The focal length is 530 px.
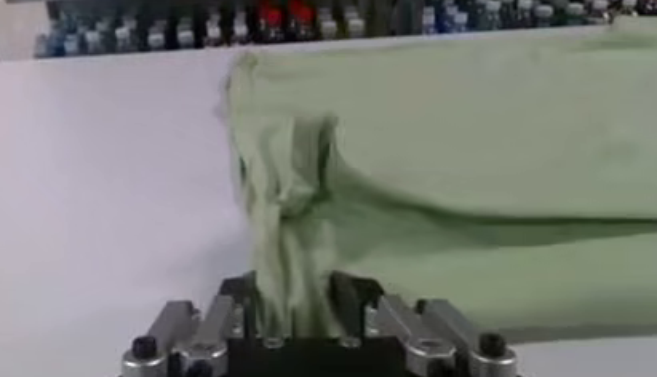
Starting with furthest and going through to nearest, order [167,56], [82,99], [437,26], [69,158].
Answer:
[437,26] > [167,56] > [82,99] > [69,158]

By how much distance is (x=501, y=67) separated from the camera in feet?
1.45

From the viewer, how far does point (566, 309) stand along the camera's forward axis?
0.26 metres

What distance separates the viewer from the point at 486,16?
4.420 ft

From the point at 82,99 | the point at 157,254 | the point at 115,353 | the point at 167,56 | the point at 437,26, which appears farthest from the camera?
the point at 437,26

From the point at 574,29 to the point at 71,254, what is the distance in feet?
1.61

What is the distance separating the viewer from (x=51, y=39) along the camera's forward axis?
4.206 feet

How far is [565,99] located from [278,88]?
0.21 m

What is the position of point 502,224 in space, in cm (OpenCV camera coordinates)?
(8.8, 1.8, 28.1)

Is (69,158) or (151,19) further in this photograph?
(151,19)

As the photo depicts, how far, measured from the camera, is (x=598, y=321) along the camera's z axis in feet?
0.74

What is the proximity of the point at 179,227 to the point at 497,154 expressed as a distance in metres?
0.19

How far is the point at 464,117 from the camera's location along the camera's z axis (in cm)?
37.2

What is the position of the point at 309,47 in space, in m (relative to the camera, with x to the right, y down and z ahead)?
(-0.019, -0.136, 0.503)

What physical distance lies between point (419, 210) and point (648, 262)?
10.0 centimetres

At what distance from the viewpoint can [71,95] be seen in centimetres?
40.9

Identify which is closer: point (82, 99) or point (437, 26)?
point (82, 99)

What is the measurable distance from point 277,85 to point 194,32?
1.03 m

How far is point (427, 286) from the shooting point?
253 mm

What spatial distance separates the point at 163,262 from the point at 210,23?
1.20 m

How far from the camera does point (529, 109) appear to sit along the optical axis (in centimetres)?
37.7

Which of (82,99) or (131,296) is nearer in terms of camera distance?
(131,296)

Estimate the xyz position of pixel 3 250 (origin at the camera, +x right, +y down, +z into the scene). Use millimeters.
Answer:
(-163, 31, 250)
